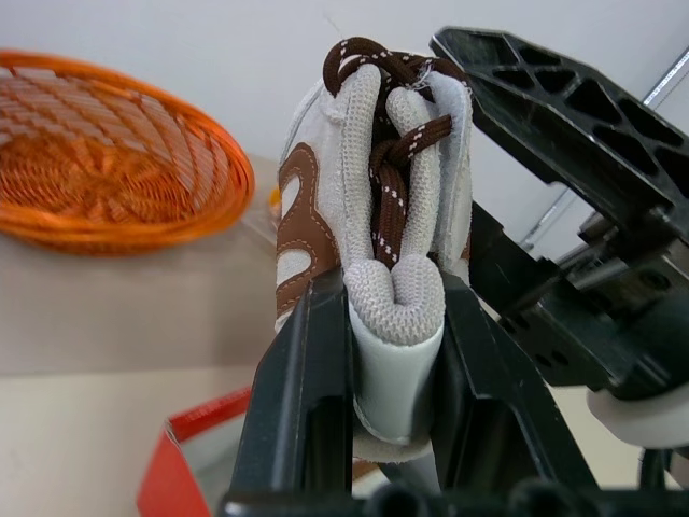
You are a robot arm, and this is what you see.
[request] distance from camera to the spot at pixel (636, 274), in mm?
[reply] Estimated at 90 millimeters.
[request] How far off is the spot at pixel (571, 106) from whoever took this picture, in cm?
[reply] 9.0 centimeters from the camera.
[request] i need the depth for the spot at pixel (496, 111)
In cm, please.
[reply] Around 8.8 centimeters.
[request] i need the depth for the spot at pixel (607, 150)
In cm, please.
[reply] Around 8.2 centimeters.
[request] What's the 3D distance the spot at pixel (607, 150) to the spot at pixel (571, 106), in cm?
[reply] approx 1.4 centimeters
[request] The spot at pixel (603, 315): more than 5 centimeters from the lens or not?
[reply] Yes
